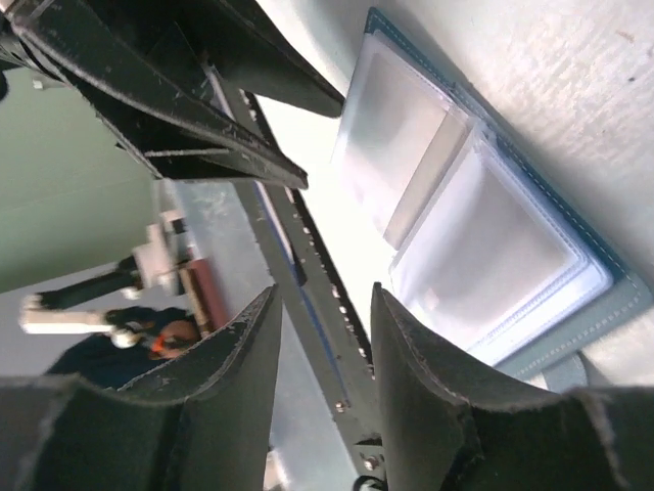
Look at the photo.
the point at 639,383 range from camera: 14 cm
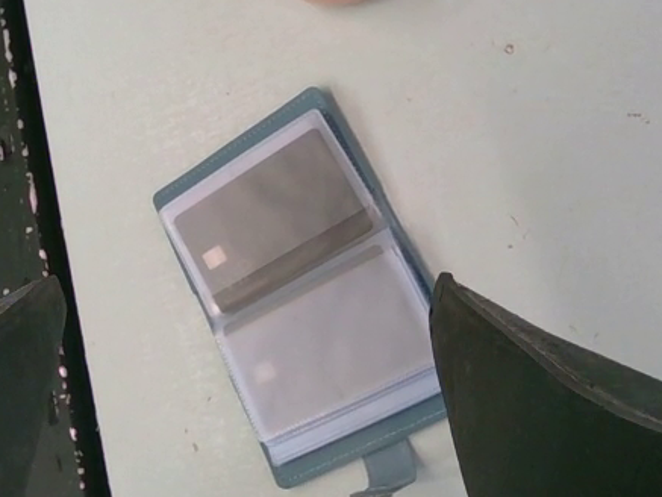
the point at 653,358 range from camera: 27 cm
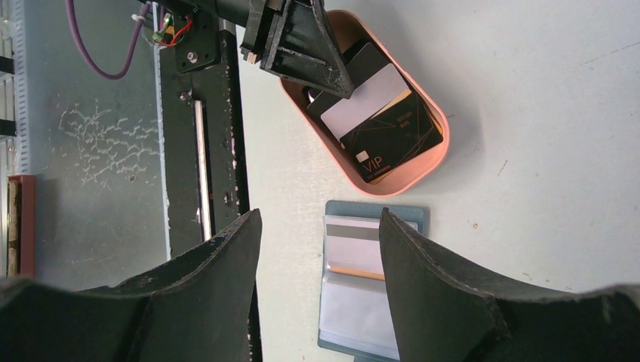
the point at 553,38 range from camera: 28 cm
